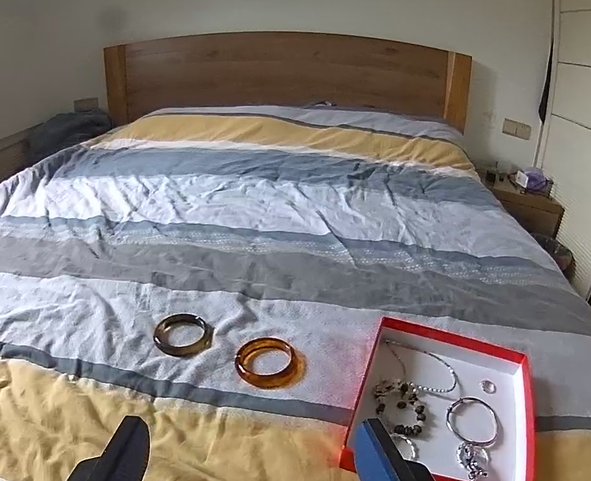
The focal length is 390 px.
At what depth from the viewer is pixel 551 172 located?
5.705 feet

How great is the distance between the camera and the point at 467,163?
149.9 centimetres

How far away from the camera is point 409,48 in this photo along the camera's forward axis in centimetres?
170.8

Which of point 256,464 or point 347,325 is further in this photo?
point 347,325

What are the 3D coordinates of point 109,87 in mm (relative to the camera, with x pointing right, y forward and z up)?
(-979, 1885, 895)

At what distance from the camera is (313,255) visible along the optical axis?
70.0cm

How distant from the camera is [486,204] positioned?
1096 mm

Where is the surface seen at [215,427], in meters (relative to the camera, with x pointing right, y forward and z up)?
(-0.081, 0.366, -0.192)

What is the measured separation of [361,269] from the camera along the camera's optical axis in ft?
2.18

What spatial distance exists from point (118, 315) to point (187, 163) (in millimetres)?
824

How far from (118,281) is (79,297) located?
0.224 feet

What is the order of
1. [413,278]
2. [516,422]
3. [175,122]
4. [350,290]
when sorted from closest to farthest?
[516,422] < [350,290] < [413,278] < [175,122]

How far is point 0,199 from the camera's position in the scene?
945mm

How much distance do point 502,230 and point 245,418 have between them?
817 mm

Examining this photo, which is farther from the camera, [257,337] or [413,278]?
[413,278]

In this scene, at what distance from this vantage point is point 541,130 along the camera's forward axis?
1812 mm

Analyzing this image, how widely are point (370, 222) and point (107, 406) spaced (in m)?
0.67

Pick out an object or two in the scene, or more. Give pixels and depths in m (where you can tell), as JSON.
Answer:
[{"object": "dark brown bangle", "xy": [183, 335]}, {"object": "nightstand", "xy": [530, 204], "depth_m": 1.630}, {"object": "amber bangle", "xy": [269, 364]}, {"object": "red box", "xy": [528, 443], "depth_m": 0.326}]
